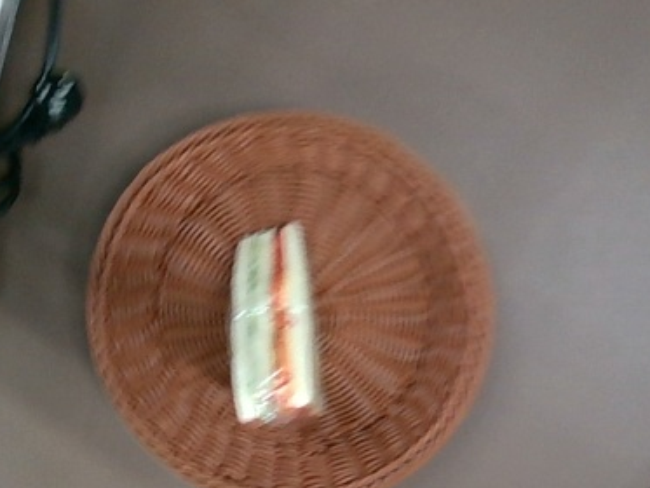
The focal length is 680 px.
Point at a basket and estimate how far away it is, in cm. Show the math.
Location: (422, 375)
Edge pixels: (89, 281), (490, 339)
Size in pixels = sqrt((490 - 89)^2 + (339 - 281)^2) = 405 px
True size: about 29.1 cm
Depth = focal length * true size / size in pixels = 680 * 29.1 / 405 = 48.9 cm
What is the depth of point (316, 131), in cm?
47.6
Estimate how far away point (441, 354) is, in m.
0.521
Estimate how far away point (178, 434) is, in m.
0.526
